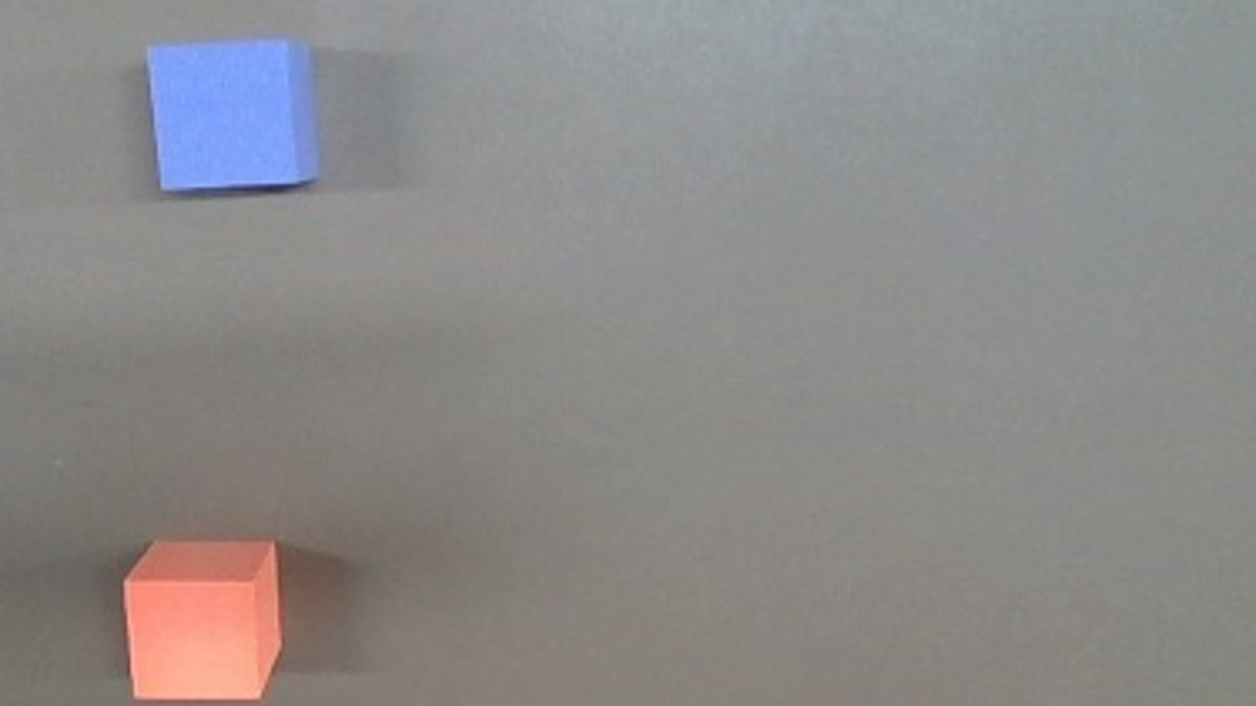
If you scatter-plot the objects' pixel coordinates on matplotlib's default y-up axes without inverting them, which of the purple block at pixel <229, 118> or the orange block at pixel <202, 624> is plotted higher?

The orange block

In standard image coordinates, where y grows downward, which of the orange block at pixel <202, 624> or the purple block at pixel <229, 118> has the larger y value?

The orange block

